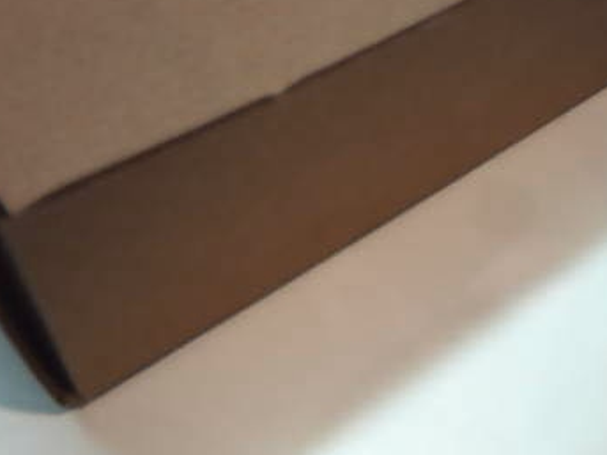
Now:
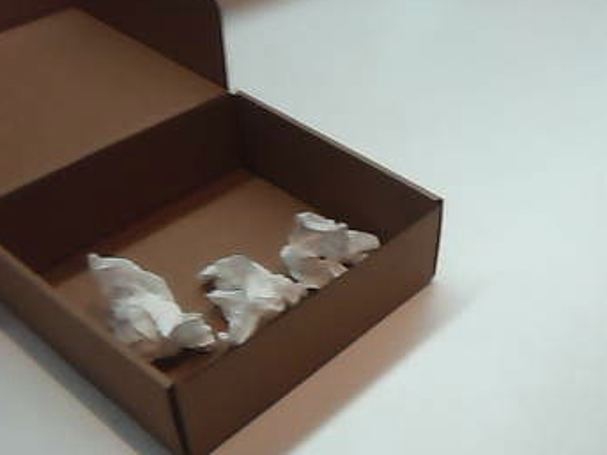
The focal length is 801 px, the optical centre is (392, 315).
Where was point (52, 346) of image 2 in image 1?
out of view
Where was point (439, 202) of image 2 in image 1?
out of view
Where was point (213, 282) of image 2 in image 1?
out of view
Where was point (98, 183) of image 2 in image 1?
out of view
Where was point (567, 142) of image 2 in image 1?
out of view
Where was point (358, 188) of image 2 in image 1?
out of view
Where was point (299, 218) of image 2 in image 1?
out of view
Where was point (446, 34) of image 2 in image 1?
out of view
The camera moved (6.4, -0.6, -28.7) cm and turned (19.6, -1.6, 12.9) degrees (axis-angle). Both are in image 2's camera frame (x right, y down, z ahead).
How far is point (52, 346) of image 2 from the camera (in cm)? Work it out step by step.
Same point in image 1: out of view, so can't triangulate
Estimated depth ≈ 45.9 cm
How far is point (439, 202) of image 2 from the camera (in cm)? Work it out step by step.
Same point in image 1: out of view, so can't triangulate
Estimated depth ≈ 47.9 cm
